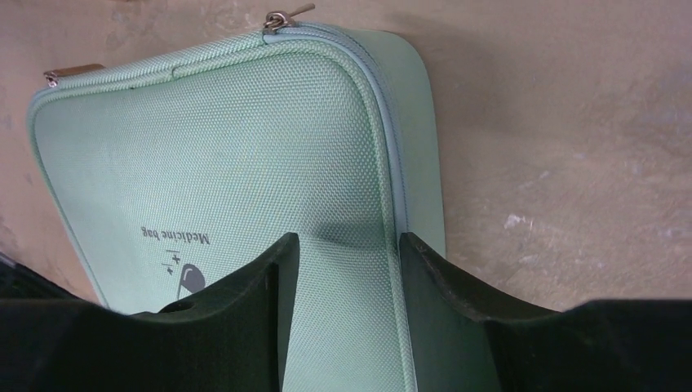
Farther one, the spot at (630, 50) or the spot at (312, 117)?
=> The spot at (630, 50).
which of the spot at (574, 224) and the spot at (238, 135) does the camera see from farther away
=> The spot at (574, 224).
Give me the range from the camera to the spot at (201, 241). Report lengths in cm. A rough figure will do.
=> Around 18 cm.
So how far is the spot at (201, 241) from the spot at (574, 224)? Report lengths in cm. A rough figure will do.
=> Around 21 cm.
